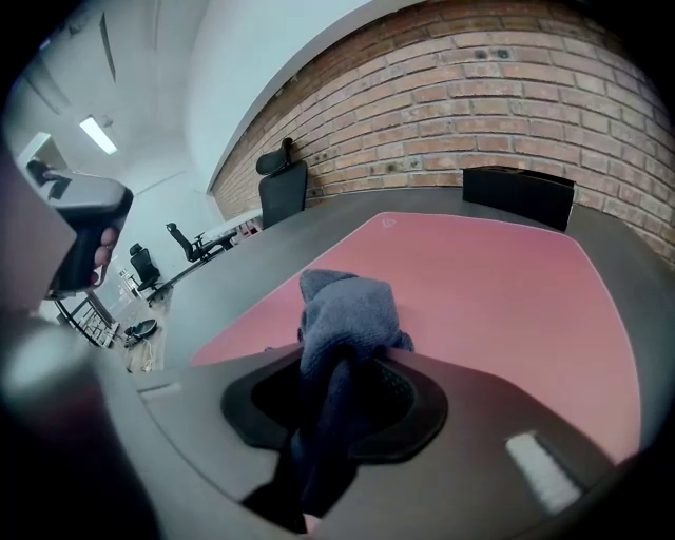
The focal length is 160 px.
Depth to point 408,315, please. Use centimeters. The depth is 12.5 centimeters.
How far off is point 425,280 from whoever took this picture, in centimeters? Looks like 15.4 centimeters.
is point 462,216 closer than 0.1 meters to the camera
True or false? false
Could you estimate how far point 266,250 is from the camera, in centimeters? Around 35.2 centimeters.
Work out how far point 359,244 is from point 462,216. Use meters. That's roughly 0.209 meters.
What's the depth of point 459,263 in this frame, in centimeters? Around 15.8 centimeters.
